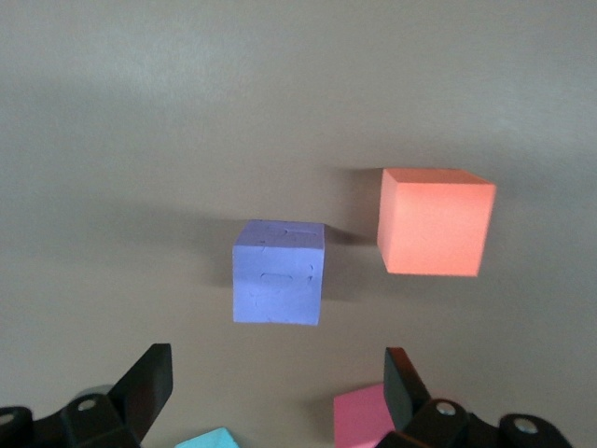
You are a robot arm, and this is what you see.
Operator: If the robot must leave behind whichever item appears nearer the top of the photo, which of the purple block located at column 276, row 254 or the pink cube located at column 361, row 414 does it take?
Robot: The pink cube.
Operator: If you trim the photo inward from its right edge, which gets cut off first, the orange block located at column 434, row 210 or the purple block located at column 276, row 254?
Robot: The orange block.
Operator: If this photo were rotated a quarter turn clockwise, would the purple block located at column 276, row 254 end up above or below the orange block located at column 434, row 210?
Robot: Above.
